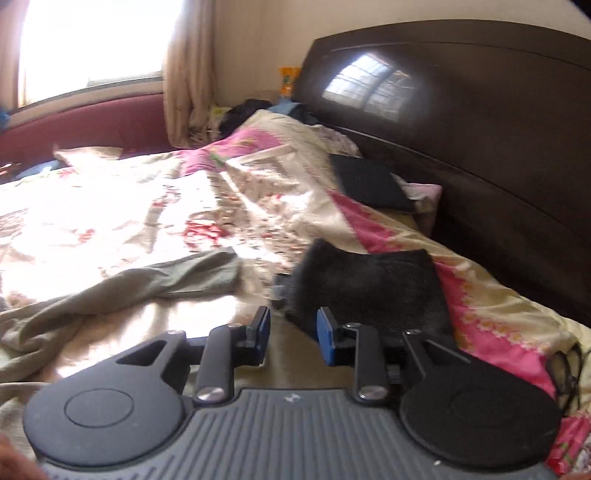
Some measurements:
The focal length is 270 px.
In terms of distance to the camera, between the spot at pixel (272,176) and the spot at pixel (307,74) the larger belongs to the spot at pixel (307,74).
From the lens, the spot at pixel (109,68) is about 59.3 inches away.
The image puts the spot at pixel (511,184) at a depth of 16.1 inches.
The spot at pixel (217,76) sits 68.2 inches from the camera.
Looking through the camera, the spot at pixel (153,416) is about 1.7 inches away.
Relative to the camera, the spot at pixel (350,224) sits at a depth of 18.5 inches.
The actual distance between the spot at pixel (109,68) and the spot at pixel (307,74) is close to 69.0 inches.
